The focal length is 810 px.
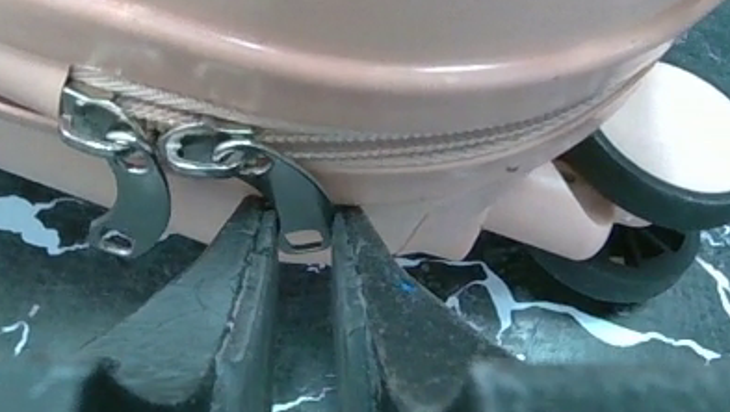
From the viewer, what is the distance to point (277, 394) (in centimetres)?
22.1

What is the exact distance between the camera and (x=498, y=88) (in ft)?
0.349

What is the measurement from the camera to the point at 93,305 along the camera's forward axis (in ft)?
0.727

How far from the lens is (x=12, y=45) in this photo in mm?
112

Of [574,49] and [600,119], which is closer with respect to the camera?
[574,49]

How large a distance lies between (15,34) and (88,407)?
0.087m

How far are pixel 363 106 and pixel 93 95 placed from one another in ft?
0.129

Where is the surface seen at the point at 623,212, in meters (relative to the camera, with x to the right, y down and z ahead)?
(0.065, 0.001, 0.208)

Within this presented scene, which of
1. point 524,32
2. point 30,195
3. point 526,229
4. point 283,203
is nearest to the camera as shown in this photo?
point 524,32

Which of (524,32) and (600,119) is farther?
(600,119)

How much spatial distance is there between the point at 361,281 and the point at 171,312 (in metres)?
0.025

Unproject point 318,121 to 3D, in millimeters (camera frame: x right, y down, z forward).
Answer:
(-7, -12, 112)

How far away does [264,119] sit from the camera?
11.3 cm

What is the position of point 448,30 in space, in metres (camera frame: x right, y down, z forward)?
(0.010, -0.022, 0.100)

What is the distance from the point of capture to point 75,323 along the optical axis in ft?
0.719

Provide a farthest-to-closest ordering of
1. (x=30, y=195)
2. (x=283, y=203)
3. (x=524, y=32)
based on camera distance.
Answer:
(x=30, y=195) → (x=283, y=203) → (x=524, y=32)

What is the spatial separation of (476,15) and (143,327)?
2.11 inches

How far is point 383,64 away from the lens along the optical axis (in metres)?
0.105

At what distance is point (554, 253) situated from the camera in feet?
0.704

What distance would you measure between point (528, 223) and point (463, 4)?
0.382 ft

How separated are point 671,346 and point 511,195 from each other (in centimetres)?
8.2

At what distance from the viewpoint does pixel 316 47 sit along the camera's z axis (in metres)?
0.104

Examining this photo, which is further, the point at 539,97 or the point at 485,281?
the point at 485,281
